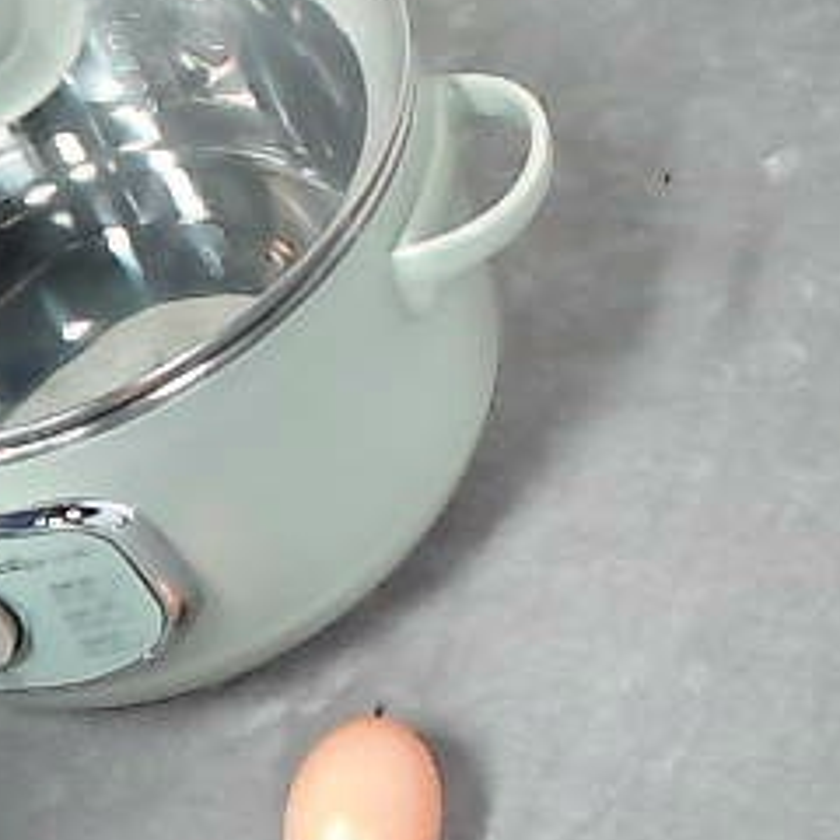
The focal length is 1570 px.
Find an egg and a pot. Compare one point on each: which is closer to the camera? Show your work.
Egg: pixel (365, 810), depth ≈ 41.7 cm
Pot: pixel (54, 292), depth ≈ 53.4 cm
Depths: 41.7 < 53.4
Answer: egg
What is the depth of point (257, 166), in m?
0.501
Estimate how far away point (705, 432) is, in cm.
50.3
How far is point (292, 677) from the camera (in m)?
0.489
